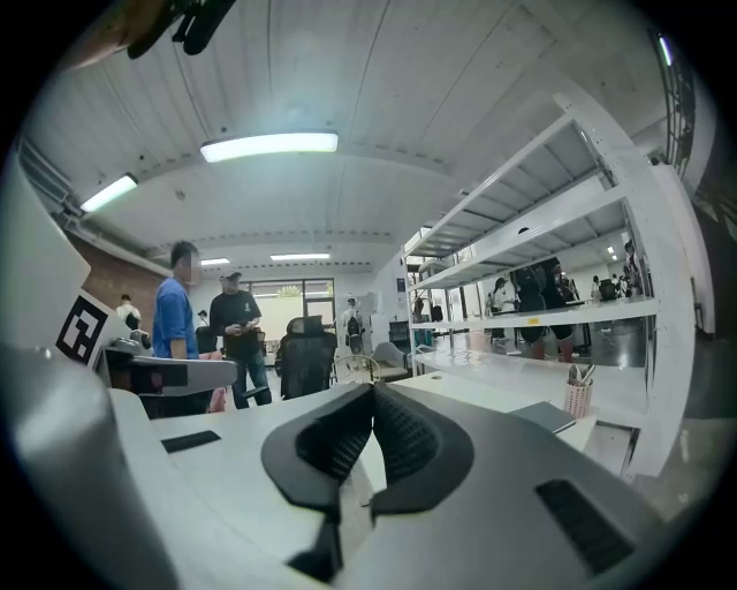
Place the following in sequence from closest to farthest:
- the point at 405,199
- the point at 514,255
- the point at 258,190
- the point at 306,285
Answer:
the point at 514,255 → the point at 258,190 → the point at 405,199 → the point at 306,285

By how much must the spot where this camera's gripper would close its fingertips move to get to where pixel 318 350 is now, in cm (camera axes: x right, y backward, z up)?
(-41.8, -120.7, -36.5)

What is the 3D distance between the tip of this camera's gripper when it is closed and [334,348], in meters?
1.283

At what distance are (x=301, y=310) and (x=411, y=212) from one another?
4.280m

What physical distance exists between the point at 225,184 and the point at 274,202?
0.782m

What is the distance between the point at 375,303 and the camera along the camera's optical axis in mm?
5472

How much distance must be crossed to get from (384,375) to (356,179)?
266.5cm

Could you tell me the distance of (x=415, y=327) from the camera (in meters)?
1.929

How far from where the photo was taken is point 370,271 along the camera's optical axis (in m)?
5.901

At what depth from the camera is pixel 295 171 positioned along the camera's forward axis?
5.988 ft

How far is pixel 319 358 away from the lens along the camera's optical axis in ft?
4.233

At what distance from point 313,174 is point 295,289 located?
13.451ft

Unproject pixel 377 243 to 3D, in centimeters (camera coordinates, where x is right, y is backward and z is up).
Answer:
(10.6, -382.5, 121.5)

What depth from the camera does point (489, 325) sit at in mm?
966

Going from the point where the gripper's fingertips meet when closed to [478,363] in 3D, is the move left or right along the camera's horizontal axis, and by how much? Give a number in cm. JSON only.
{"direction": "right", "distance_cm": 95.2}

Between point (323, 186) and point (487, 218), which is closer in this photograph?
point (487, 218)

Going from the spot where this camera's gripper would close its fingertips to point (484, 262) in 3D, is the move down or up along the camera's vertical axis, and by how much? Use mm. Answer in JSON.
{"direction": "up", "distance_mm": 327}

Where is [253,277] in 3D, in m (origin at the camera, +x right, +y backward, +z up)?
(-3.852, -5.041, 0.673)

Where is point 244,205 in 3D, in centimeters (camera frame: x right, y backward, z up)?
(-203.6, -223.7, 147.1)

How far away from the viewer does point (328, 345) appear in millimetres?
1317

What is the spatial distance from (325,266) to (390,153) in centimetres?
430.5

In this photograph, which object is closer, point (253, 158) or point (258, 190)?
point (253, 158)

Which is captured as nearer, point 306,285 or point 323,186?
point 323,186

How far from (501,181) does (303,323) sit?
1.817 m

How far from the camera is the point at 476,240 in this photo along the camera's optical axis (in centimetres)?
177.6

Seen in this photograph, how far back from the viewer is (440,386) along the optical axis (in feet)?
2.427

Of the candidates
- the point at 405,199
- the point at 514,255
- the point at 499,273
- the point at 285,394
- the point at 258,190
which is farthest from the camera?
the point at 405,199
